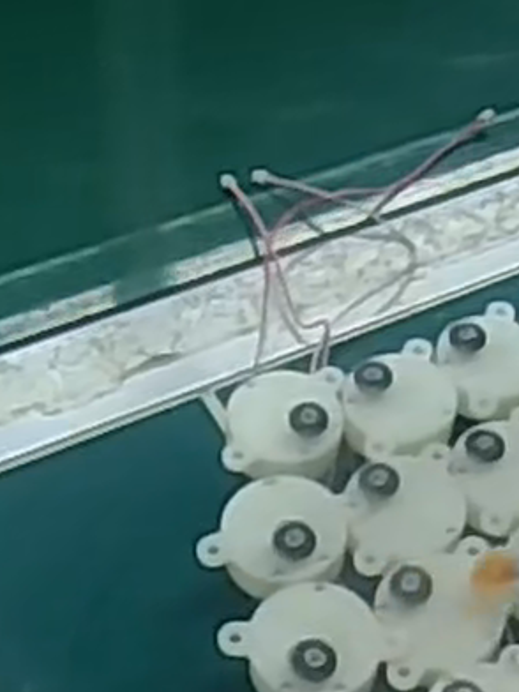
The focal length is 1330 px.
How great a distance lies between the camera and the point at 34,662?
0.339m

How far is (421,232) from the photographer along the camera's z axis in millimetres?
455

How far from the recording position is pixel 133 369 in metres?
0.407

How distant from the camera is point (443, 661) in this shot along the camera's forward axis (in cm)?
31.8

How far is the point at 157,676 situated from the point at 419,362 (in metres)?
0.116

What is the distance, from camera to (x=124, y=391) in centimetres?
40.2

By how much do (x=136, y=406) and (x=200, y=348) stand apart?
29 millimetres

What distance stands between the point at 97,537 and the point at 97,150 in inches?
25.50

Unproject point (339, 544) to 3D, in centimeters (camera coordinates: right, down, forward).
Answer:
(2.1, 5.1, 34.0)

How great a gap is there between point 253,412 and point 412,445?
44 millimetres

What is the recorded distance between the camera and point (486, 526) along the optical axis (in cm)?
34.5

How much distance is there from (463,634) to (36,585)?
11.5 cm

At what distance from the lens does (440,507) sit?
1.142ft

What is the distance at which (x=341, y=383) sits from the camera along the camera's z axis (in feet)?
1.230

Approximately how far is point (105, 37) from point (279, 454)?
0.643 metres

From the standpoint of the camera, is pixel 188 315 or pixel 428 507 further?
pixel 188 315

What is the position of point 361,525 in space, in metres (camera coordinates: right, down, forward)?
(0.026, 0.047, 0.344)

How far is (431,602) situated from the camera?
32.7 cm

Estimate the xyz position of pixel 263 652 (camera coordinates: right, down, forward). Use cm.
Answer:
(0.1, 7.4, 31.8)
